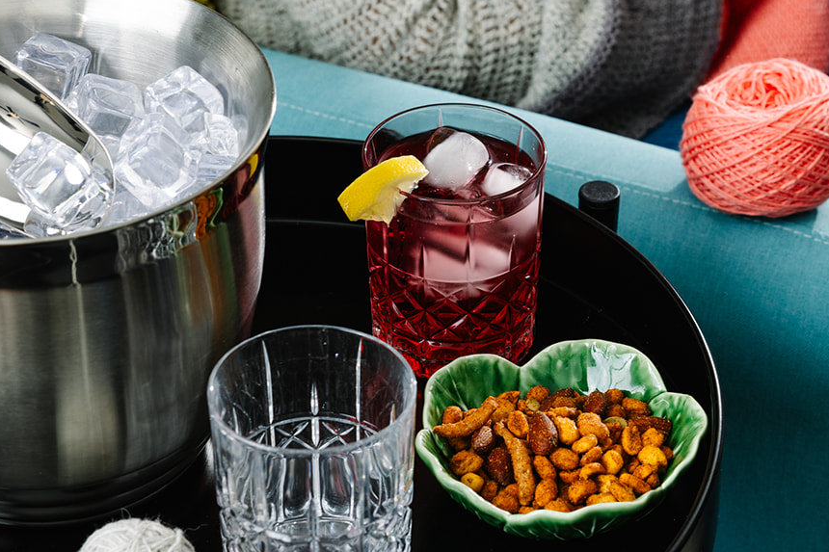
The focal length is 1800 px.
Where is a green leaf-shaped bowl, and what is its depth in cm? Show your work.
Location: (558, 374)
Opposite edges: (419, 430), (707, 423)
Span in pixels = sqrt((707 - 419)^2 + (430 - 423)^2) = 288 px
True span ≈ 12.7 cm
Depth = focal length * true span / span in pixels = 1800 * 12.7 / 288 = 79.4 cm
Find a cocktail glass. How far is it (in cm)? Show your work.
Location: (458, 235)
Opposite edges: (442, 365), (470, 103)
Span in pixels = sqrt((470 - 442)^2 + (365 - 103)^2) = 263 px
True span ≈ 12.3 cm
Depth = focal length * true span / span in pixels = 1800 * 12.3 / 263 = 84.2 cm
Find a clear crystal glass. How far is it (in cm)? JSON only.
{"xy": [313, 481], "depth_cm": 68.3}
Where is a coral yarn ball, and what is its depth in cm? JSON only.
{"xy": [766, 140], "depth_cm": 85.7}
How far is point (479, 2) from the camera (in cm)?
107.4
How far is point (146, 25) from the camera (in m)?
0.79
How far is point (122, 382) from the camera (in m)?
0.70
